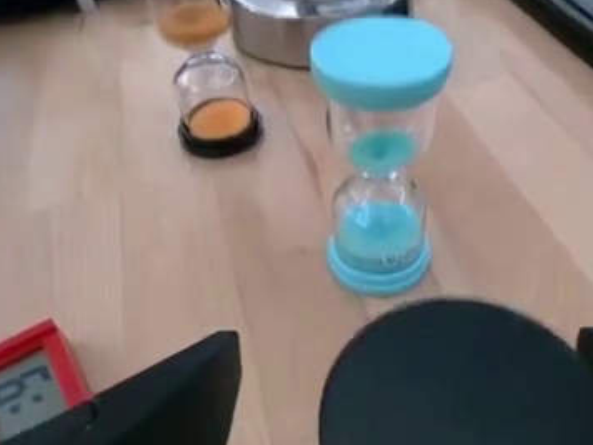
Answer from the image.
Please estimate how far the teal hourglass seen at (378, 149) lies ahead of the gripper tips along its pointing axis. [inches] Around 3.6 in forward.
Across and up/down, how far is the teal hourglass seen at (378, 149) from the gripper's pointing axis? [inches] Move 0.2 in left and 1.1 in up.
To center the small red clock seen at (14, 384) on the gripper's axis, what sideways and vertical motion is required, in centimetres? It's 13.3 cm left and 5.0 cm down.
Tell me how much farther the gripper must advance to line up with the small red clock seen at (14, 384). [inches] 2.6 in or so.
